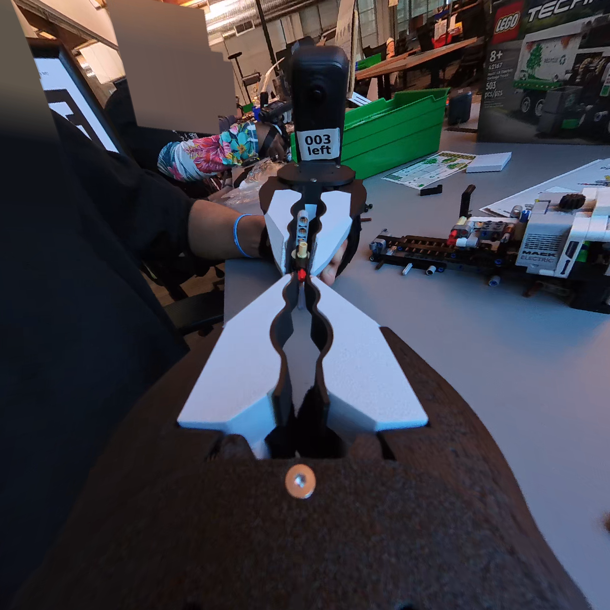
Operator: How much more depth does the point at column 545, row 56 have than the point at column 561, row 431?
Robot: 0.222 m.
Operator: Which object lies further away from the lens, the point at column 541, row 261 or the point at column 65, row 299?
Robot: The point at column 65, row 299.
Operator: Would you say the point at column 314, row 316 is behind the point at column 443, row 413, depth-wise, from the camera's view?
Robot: Yes.
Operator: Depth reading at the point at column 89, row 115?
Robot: 0.521 m.
